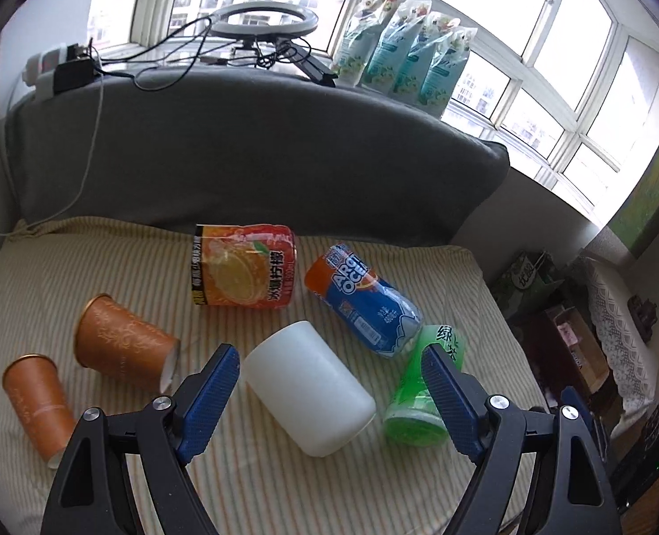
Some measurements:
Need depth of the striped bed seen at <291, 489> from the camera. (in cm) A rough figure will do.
16 centimeters.
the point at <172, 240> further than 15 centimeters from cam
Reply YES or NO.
YES.
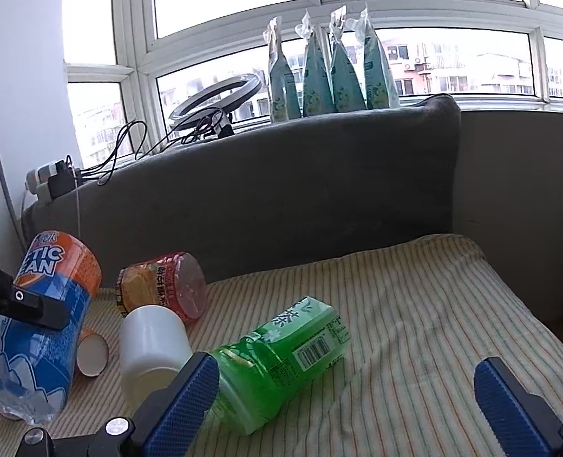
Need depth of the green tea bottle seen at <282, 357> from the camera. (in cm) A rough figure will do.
22 centimeters.
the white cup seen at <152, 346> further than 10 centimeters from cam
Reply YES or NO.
YES.
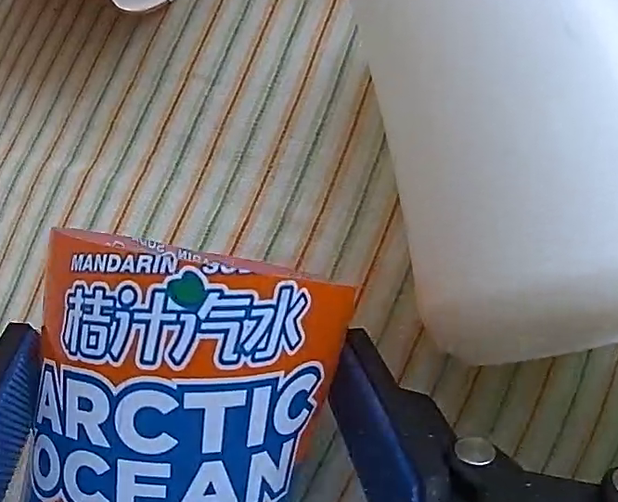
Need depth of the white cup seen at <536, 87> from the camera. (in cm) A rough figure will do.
8 centimeters.
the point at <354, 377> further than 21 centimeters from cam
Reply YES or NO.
NO.
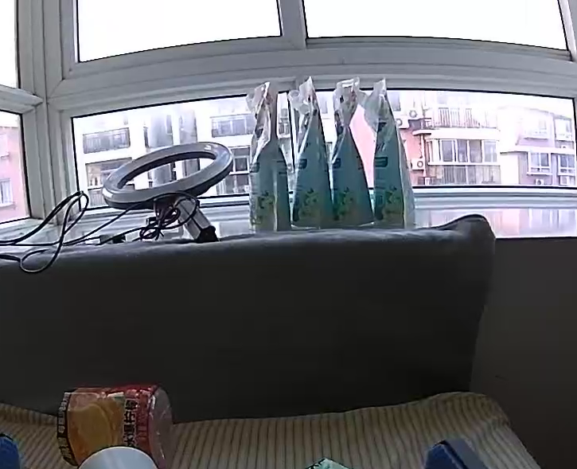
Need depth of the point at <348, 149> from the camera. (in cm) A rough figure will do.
71 centimeters.
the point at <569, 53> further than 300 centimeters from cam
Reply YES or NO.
NO.
